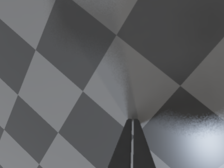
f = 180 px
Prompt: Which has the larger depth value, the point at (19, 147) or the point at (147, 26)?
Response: The point at (19, 147), it's more distant.

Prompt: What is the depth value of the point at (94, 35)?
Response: Around 11.1cm.

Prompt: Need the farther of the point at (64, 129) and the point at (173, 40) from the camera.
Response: The point at (64, 129), it's more distant.

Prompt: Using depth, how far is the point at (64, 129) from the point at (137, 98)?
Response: 6.8cm or so.

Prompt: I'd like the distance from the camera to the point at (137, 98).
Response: The depth is 10.9cm.

